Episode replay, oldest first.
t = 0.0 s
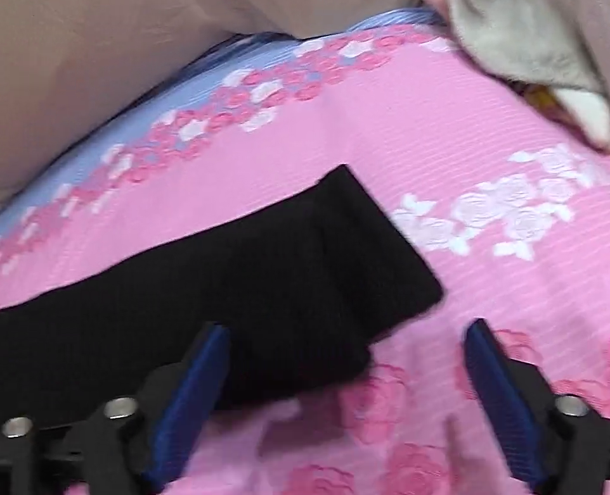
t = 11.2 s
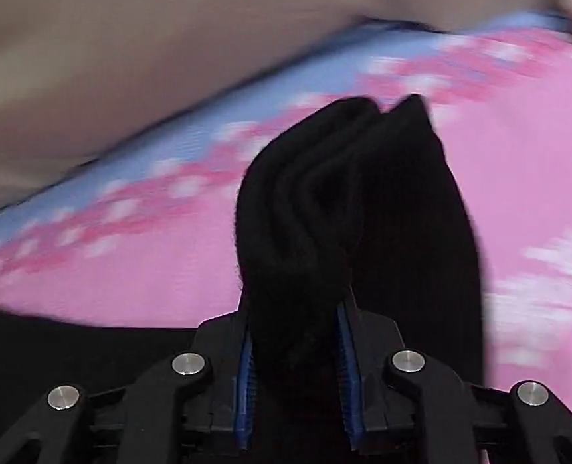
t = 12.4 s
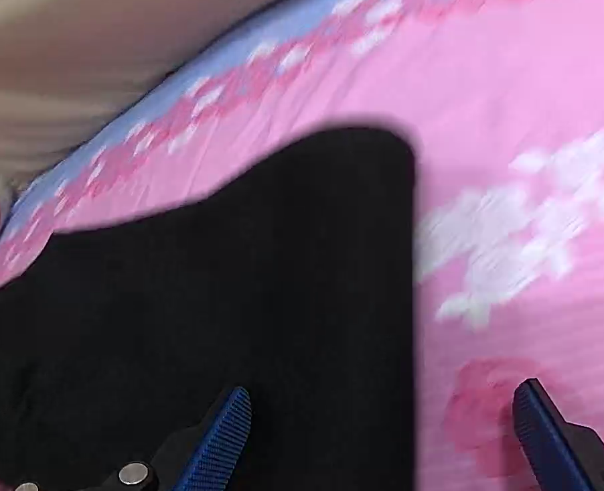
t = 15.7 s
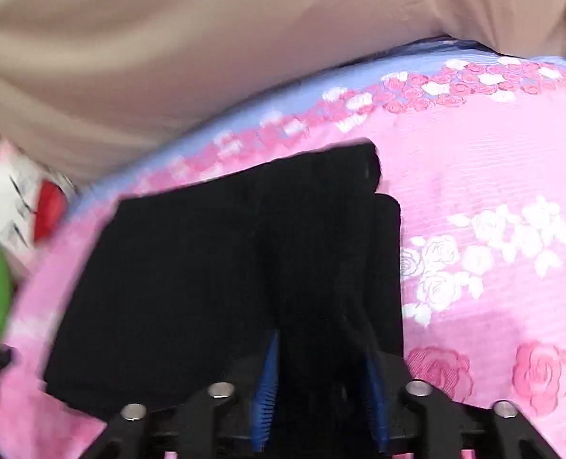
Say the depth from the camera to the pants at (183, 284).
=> 0.209 metres.
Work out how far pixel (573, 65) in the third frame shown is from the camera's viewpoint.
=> 0.179 metres.
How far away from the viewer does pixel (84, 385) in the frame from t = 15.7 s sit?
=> 0.180 metres.
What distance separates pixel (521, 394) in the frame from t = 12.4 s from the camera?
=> 0.097 metres.
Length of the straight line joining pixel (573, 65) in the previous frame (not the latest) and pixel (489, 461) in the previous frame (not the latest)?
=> 0.208 metres.
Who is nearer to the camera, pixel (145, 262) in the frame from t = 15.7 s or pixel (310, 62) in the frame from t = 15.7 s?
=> Pixel (145, 262) in the frame from t = 15.7 s.
